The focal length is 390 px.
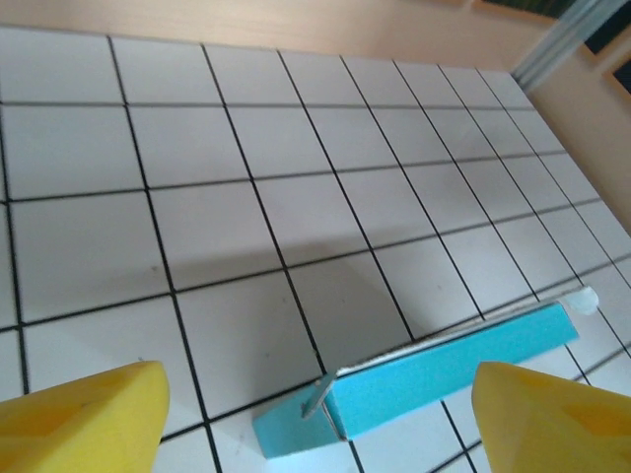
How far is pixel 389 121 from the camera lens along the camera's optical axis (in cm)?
52.6

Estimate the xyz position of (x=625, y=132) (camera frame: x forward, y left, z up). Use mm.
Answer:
(639, -516, 176)

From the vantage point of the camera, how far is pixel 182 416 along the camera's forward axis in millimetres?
270

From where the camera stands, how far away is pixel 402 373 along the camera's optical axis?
0.202 meters

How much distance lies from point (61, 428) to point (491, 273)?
1.536ft

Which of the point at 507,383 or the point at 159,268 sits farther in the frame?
the point at 159,268

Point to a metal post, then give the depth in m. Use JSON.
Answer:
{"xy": [572, 39], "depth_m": 0.675}

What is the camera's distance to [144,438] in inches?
3.25

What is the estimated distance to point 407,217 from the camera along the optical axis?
0.450 metres

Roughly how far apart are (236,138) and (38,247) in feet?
0.684

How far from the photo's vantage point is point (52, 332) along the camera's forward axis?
26.5 cm

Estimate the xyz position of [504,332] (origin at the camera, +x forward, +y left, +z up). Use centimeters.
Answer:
(24.2, -11.9, -5.9)

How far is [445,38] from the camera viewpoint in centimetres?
60.4

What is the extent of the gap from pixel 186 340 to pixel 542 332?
0.825 feet

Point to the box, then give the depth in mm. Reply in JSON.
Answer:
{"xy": [434, 374], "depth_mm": 209}

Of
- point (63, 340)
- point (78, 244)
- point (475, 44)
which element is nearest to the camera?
point (63, 340)

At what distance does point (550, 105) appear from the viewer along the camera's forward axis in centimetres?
73.0

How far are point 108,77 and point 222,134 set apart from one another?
123 mm

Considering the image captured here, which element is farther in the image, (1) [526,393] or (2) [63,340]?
(2) [63,340]
